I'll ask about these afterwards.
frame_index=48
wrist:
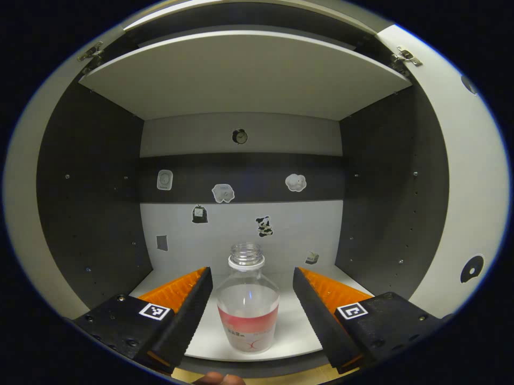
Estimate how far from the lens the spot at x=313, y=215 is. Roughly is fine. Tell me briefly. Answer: Somewhere near 384 millimeters.
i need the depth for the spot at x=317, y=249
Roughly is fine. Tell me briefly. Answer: Depth: 393 millimeters.
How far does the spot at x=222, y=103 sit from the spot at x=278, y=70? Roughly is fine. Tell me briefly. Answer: About 148 millimeters apart.
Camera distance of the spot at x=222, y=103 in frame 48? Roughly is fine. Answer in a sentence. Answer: The spot at x=222, y=103 in frame 48 sits about 296 millimeters away.
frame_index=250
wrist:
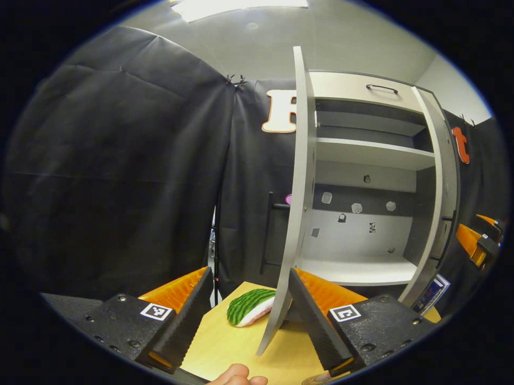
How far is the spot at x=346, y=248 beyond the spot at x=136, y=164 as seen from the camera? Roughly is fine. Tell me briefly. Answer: Approximately 148 millimeters.
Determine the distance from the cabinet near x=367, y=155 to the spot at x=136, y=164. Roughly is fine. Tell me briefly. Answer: Close to 785 millimeters.
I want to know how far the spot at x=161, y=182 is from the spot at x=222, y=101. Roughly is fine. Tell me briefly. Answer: Best guess: 587 millimeters.
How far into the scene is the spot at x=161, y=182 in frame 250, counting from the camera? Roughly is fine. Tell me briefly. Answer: Somewhere near 576 millimeters.
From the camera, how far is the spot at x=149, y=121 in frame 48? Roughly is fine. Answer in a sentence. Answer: It's 320 millimeters away.
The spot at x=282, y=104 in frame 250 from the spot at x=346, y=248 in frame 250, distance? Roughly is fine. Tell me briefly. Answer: Estimated: 804 millimeters.
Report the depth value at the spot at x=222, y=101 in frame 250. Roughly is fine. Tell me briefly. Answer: Roughly 794 millimeters from the viewpoint.
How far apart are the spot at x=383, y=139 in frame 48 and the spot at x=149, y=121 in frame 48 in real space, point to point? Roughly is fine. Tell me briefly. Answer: 502 millimeters
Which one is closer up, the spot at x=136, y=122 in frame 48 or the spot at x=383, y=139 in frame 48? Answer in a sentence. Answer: The spot at x=383, y=139 in frame 48 sits closer.
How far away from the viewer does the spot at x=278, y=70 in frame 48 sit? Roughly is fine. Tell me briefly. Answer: About 188 millimeters.
